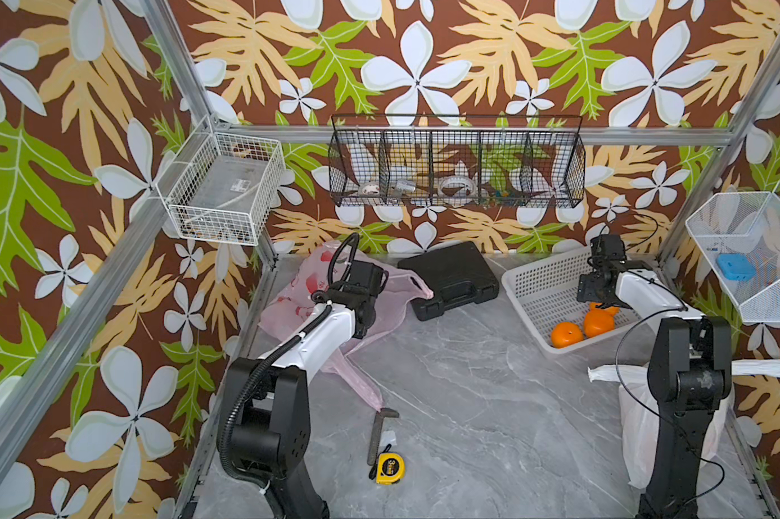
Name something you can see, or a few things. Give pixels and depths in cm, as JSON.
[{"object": "yellow tape measure", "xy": [391, 469], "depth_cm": 82.3}]
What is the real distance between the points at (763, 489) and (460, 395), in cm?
66.9
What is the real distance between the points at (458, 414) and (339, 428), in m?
0.27
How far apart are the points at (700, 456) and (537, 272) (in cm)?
57.1
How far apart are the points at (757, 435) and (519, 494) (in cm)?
54.3
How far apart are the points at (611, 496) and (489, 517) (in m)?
0.25
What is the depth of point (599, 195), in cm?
110.3
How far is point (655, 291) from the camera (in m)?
0.68
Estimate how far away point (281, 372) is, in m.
0.50
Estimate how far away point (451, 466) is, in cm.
85.4
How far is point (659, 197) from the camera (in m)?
1.12
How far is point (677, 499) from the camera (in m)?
0.64
